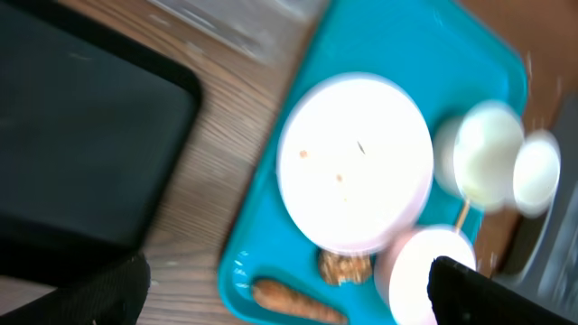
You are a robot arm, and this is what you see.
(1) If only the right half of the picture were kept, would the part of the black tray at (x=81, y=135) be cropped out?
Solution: yes
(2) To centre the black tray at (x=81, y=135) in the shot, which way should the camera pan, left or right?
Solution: left
